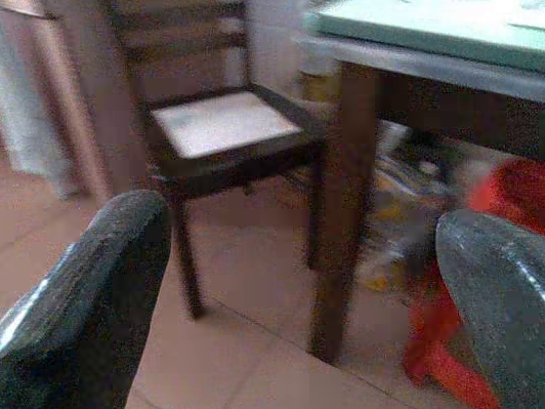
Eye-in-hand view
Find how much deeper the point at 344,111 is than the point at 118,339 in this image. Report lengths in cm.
The point at 344,111 sits 46.3 centimeters further back.
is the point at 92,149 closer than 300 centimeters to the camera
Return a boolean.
true
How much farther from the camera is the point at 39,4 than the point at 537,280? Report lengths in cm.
Something like 81.6 centimeters.
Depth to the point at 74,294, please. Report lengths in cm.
Depth: 6.4 centimeters.
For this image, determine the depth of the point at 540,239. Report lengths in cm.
The depth is 7.7 centimeters.
